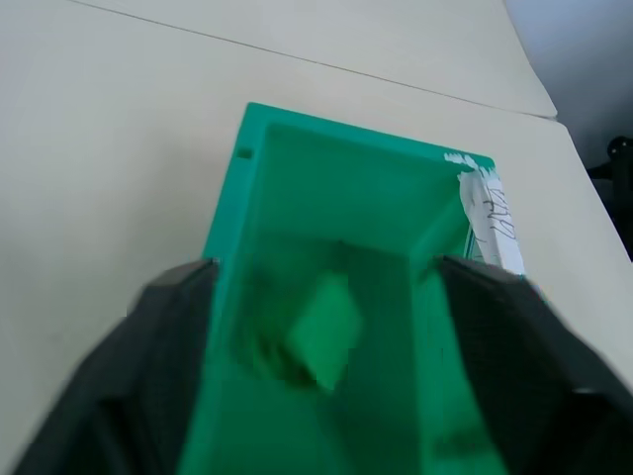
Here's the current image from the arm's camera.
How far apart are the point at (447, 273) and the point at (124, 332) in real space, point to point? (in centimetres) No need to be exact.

7 centimetres

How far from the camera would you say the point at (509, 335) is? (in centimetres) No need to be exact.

7 centimetres

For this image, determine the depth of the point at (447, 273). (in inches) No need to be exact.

4 inches

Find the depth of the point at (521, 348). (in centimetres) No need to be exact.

7 centimetres

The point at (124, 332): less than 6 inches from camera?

yes

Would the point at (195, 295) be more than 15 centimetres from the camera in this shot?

no

